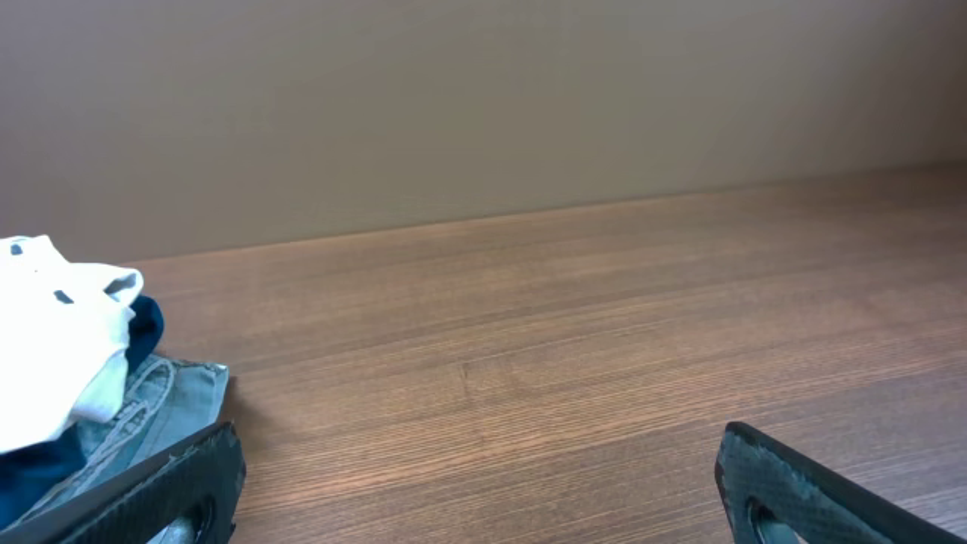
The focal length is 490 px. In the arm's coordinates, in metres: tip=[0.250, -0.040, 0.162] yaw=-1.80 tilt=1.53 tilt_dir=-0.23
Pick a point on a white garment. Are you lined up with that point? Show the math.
White garment: at (65, 301)
Spot straight below the gripper: below the image
Gap right in the image: about -0.214 m
Gap up in the image: about 0.141 m
Image right, in the arm's axes = (cos(yaw), sin(yaw)) = (cos(-1.80), sin(-1.80)) = (-0.227, -0.974)
Image up, in the arm's axes = (-sin(yaw), cos(yaw)) = (0.974, -0.227)
Move = gap right * image right + gap up * image up = -0.214 * (-0.227, -0.974) + 0.141 * (0.974, -0.227) = (0.186, 0.176) m
New position = tip + move = (0.250, -0.040) + (0.186, 0.176) = (0.436, 0.136) m
Distance to move = sqrt(0.186^2 + 0.176^2) = 0.256 m
Lined up (within 0.02 m)? 0.256 >= 0.02, so no
